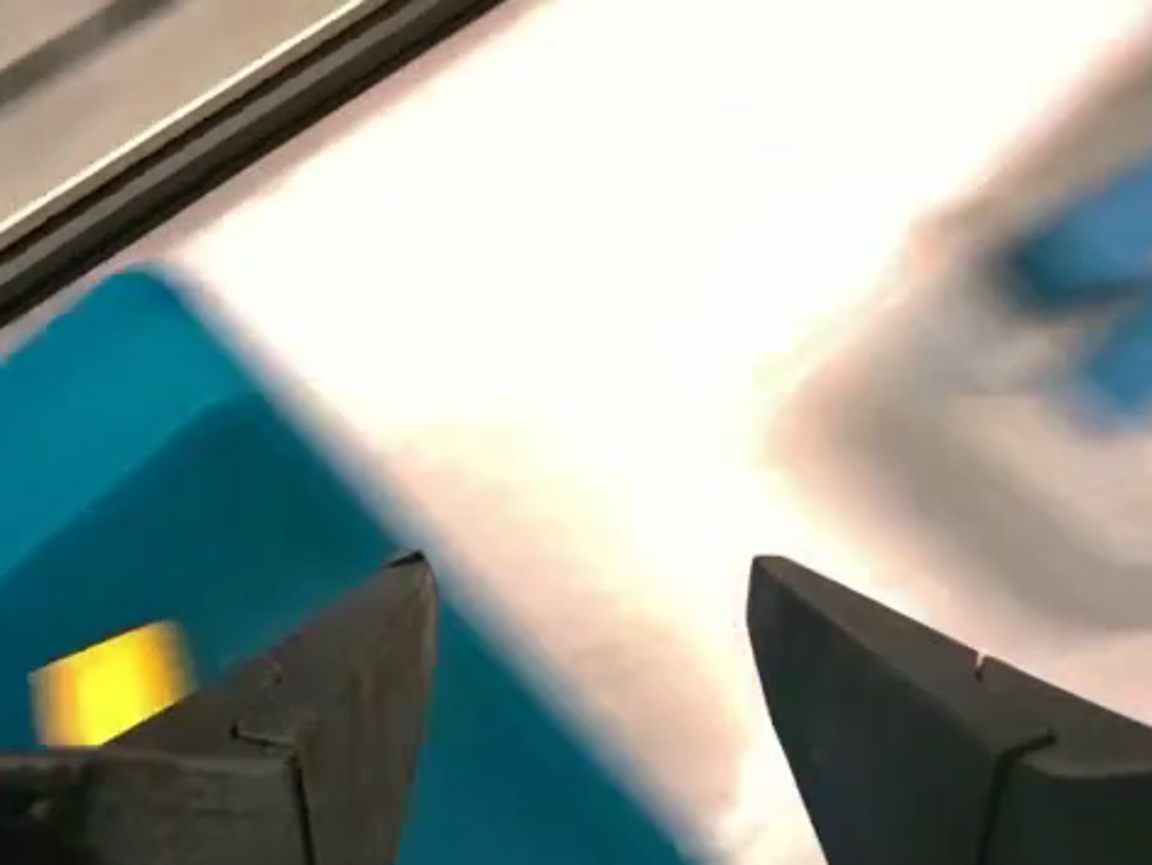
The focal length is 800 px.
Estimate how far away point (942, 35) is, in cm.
32.9
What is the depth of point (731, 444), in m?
0.277
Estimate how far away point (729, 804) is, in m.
0.242
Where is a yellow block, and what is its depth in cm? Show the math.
Position in the image: (113, 682)
Endpoints: (32, 721), (188, 656)
Apparent size = sqrt((188 - 32)**2 + (721 - 656)**2) = 169 px
True size ~ 5.2 cm
Distance = focal length * true size / apparent size = 800 * 5.2 / 169 = 24.6 cm
